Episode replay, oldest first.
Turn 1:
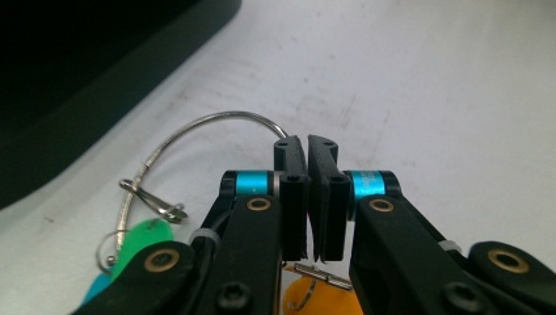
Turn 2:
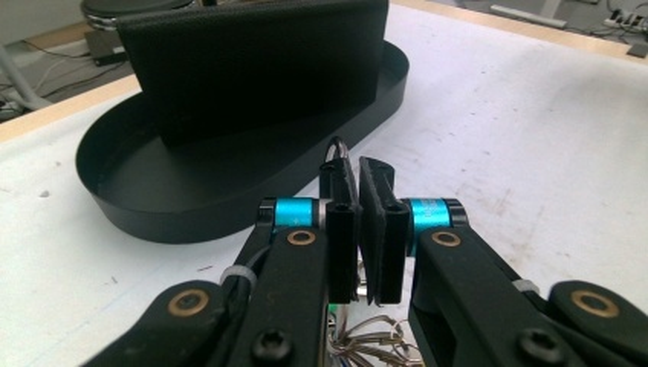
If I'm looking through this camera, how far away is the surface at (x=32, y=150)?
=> 26.6 cm
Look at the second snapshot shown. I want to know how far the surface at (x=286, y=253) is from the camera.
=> 6.6 cm
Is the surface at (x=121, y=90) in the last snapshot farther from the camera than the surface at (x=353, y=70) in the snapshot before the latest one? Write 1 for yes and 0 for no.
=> 1
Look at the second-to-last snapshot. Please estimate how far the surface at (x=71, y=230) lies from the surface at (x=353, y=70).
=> 18.5 cm
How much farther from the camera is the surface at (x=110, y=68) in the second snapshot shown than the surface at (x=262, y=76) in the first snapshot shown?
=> 158.2 cm
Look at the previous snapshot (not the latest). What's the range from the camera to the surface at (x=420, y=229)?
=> 6.2 cm
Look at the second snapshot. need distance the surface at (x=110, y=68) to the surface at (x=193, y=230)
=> 201.4 cm
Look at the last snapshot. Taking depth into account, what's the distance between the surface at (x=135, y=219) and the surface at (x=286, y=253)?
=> 15.8 cm
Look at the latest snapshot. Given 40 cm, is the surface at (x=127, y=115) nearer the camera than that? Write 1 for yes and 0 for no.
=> 1
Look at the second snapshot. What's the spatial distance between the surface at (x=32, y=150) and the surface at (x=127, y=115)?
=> 8.4 cm
